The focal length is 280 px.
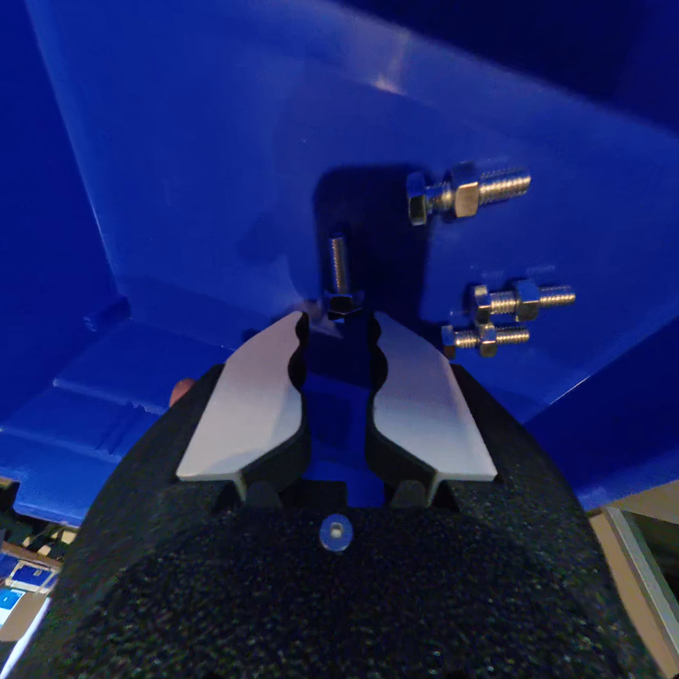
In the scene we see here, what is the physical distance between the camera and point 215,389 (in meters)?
0.083

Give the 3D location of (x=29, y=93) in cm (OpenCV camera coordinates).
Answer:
(-10.7, -8.5, 9.8)

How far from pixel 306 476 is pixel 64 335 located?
14.0 centimetres

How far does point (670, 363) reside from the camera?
12.4 cm

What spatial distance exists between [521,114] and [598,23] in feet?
0.072

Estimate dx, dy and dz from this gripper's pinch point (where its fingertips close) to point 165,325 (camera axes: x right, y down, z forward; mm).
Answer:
(-106, 3, 33)

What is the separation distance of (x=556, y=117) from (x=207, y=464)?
0.454 ft

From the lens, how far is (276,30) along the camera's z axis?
0.085 m

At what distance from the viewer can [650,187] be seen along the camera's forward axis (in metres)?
0.096

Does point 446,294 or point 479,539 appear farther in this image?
point 446,294

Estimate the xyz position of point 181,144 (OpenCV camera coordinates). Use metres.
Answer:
(-0.061, -0.075, 0.109)

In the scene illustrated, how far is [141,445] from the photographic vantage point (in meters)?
0.067

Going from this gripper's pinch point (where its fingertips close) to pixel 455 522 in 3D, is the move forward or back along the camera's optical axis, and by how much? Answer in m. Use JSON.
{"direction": "back", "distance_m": 0.092}

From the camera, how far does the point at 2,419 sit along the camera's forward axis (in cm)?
12.5

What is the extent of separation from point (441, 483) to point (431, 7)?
0.402ft

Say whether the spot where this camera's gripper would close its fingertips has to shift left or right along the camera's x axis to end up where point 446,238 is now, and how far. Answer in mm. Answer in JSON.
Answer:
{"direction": "right", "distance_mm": 45}

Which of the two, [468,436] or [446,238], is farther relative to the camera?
[446,238]

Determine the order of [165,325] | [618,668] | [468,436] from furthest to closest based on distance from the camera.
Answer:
[165,325]
[468,436]
[618,668]

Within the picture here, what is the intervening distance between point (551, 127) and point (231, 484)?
0.446 ft

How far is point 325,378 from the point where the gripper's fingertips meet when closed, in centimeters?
5.7

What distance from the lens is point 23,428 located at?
0.413 ft

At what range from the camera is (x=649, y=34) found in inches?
2.94

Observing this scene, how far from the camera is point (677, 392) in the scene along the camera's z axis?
11.9 centimetres

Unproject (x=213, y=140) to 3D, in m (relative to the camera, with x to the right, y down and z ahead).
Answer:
(-0.047, -0.075, 0.107)

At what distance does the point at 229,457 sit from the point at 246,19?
124 millimetres

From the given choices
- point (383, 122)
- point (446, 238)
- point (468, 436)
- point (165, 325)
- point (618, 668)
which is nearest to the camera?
point (618, 668)

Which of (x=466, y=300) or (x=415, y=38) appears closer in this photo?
(x=415, y=38)
